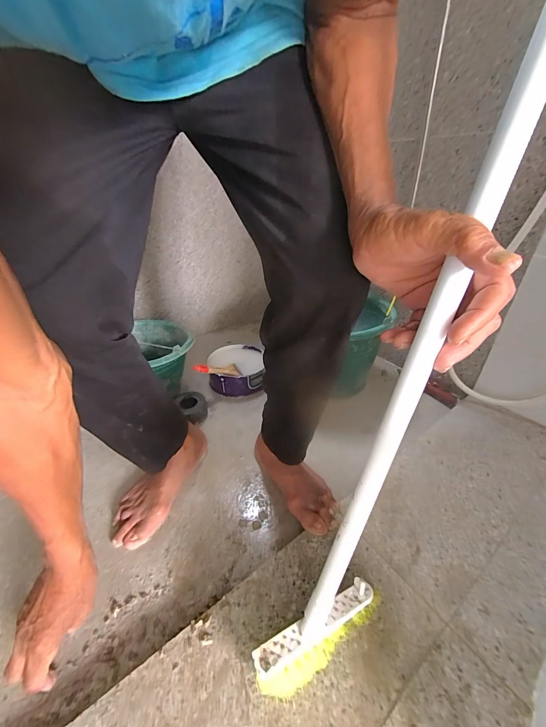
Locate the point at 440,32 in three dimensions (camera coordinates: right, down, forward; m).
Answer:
(0.319, -0.632, 0.560)

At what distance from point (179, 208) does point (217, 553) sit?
90.5 cm

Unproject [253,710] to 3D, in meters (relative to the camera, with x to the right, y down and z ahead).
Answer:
(-0.021, 0.380, 0.321)

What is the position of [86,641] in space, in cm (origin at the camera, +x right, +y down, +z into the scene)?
(-24.6, 36.8, 38.8)

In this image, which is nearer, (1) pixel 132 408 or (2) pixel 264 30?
(2) pixel 264 30

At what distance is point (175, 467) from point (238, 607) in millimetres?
244

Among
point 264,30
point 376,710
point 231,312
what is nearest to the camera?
point 264,30

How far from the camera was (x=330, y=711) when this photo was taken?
0.319 metres

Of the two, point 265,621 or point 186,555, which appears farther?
point 186,555

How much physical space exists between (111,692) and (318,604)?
26.3 cm

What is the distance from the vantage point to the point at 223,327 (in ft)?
3.846

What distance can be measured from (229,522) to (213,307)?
779 millimetres

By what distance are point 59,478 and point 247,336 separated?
0.890 m

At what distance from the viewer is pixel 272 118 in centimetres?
29.2

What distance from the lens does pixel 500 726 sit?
0.309 metres

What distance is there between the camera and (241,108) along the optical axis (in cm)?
30.0

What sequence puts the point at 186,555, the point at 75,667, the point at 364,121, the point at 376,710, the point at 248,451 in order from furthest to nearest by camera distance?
the point at 248,451, the point at 186,555, the point at 75,667, the point at 376,710, the point at 364,121

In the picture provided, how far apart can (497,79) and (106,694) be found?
3.558ft

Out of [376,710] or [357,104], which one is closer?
[357,104]

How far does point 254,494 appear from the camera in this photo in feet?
1.834

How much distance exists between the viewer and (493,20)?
508 millimetres

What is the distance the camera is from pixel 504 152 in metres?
0.182

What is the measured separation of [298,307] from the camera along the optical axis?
328 millimetres
